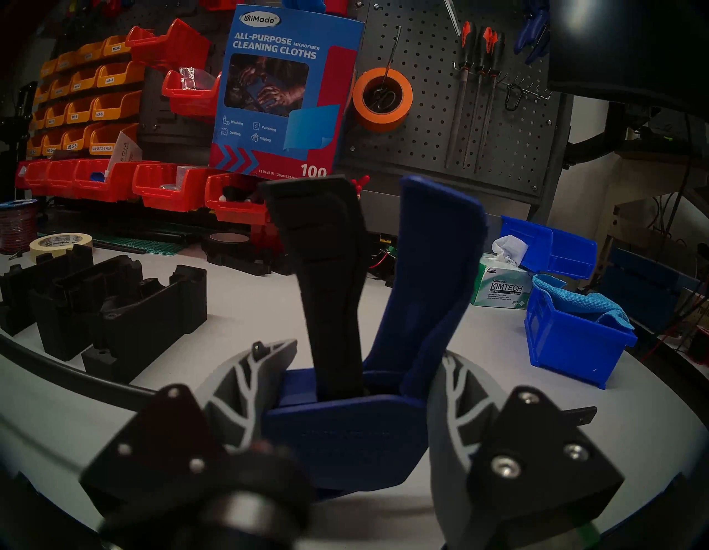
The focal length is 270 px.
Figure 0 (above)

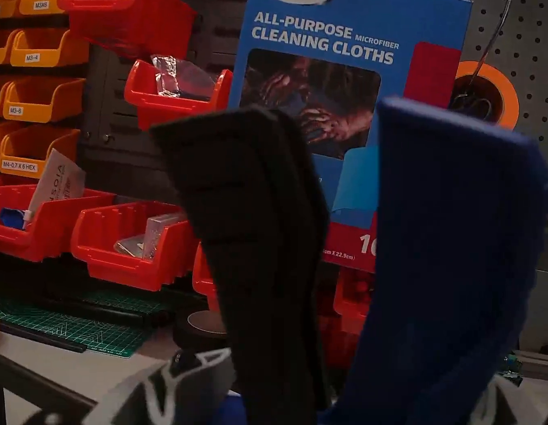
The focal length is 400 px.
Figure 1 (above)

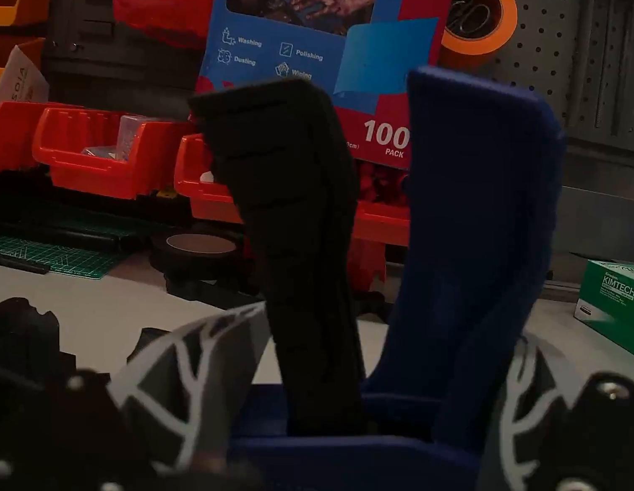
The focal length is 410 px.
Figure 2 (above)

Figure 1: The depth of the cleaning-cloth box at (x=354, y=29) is 31.2 centimetres.
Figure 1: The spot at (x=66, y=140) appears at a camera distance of 57.5 centimetres.
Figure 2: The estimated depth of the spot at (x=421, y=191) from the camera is 8.3 centimetres.
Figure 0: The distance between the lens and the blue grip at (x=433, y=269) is 8.7 centimetres.
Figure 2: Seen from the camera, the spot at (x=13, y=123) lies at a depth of 37.5 centimetres.
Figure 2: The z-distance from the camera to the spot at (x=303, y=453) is 10.1 centimetres.
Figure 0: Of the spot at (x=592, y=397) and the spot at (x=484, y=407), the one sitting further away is the spot at (x=592, y=397).
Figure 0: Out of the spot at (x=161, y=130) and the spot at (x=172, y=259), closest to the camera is the spot at (x=172, y=259).
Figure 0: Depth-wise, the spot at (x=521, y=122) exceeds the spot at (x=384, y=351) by 42.3 centimetres.
